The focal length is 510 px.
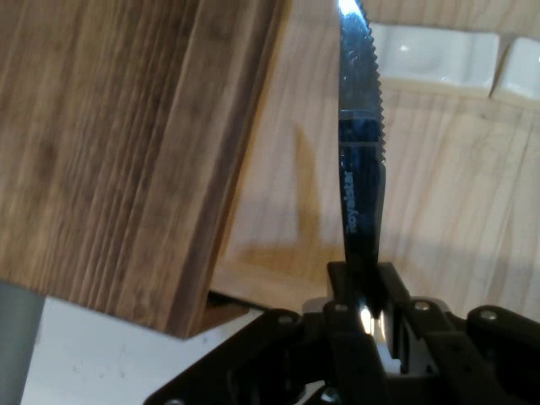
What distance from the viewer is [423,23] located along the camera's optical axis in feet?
1.309

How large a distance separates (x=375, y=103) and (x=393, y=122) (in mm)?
243

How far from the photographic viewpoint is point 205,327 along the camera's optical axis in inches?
13.06

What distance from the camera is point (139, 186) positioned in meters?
0.321

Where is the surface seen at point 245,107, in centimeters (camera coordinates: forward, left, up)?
(30.8, 1.5, 5.7)

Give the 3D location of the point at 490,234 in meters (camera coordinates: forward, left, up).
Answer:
(0.379, -0.162, -0.024)

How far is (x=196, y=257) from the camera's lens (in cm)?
30.9

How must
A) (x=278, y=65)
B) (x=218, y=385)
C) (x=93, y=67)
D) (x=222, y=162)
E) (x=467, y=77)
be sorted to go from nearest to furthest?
(x=218, y=385) → (x=222, y=162) → (x=93, y=67) → (x=467, y=77) → (x=278, y=65)

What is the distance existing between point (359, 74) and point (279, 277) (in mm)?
261

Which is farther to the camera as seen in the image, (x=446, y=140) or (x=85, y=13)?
(x=446, y=140)

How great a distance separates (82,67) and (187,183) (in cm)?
10.9

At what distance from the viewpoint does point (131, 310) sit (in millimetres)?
315

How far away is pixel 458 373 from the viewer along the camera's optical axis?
99 millimetres

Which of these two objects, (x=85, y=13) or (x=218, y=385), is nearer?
(x=218, y=385)

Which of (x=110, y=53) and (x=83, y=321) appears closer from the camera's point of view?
(x=110, y=53)

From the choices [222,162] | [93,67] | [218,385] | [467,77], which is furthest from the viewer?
[467,77]

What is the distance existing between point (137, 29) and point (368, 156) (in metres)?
0.221

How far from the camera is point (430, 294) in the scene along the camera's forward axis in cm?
38.6

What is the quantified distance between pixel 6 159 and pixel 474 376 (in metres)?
0.334

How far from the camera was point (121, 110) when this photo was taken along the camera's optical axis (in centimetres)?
32.8

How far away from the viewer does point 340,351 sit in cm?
10.9

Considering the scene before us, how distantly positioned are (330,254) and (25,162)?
22.8cm

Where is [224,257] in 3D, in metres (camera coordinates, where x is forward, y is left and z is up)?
(0.419, 0.038, -0.046)
